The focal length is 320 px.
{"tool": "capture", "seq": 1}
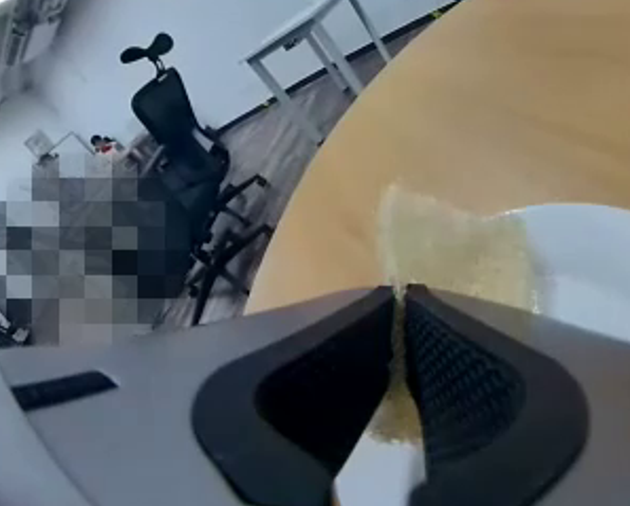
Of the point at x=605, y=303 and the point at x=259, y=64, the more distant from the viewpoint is the point at x=259, y=64.
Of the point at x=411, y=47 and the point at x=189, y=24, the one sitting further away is the point at x=189, y=24.
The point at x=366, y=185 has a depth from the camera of 0.24m.
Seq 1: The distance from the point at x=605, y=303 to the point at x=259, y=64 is 2.02m.
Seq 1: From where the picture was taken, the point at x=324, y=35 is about 1.47m away.
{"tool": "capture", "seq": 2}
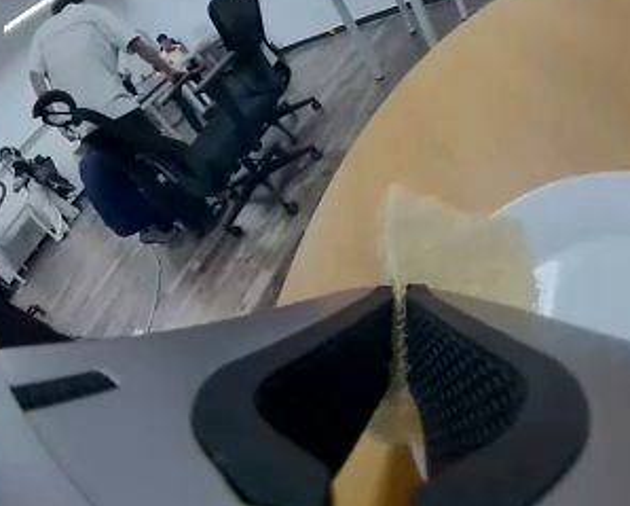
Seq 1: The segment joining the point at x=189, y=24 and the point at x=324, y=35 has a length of 2.51m.
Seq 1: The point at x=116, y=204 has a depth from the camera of 1.63m.
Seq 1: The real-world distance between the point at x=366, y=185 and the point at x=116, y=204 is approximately 1.76m.
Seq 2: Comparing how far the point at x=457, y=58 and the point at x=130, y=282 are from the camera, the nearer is the point at x=457, y=58.
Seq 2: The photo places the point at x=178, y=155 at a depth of 1.44m.
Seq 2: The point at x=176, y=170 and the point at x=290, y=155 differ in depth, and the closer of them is the point at x=176, y=170.
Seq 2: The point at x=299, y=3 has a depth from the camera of 3.03m.
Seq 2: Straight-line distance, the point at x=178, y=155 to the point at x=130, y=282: 1.26m.
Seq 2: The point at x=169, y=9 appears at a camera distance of 4.15m.
